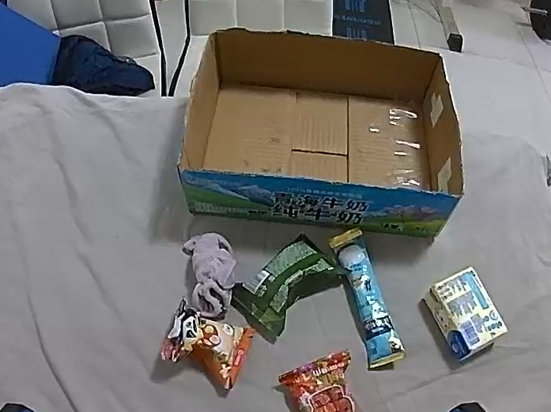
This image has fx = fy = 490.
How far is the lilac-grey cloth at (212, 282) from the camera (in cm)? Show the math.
Actual size: about 11.3 cm
Edge pixels: (207, 232), (216, 320)
Size in pixels = sqrt((216 - 207)^2 + (320 - 232)^2) = 88 px
Depth = focal length * actual size / size in pixels = 490 * 11.3 / 88 = 62.9 cm
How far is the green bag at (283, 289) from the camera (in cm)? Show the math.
Actual size: about 14.2 cm
Edge pixels: (247, 321), (328, 250)
Size in pixels = sqrt((328 - 247)^2 + (321 - 250)^2) = 108 px
Depth = focal length * actual size / size in pixels = 490 * 14.2 / 108 = 64.4 cm
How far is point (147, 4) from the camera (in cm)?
118.3
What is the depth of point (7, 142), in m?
0.722
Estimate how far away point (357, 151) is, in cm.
71.3
